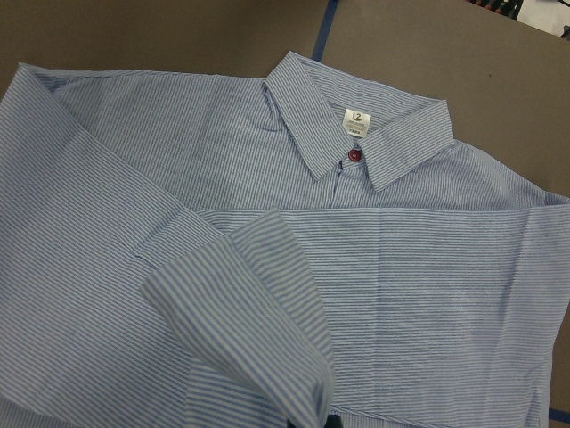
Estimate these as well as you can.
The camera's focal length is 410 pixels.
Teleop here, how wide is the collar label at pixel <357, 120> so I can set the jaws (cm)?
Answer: 2.4
